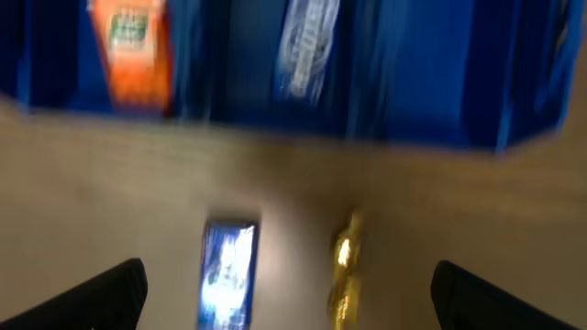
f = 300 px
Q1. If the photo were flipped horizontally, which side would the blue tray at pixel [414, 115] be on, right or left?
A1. Left

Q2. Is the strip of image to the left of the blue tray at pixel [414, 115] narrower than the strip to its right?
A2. No

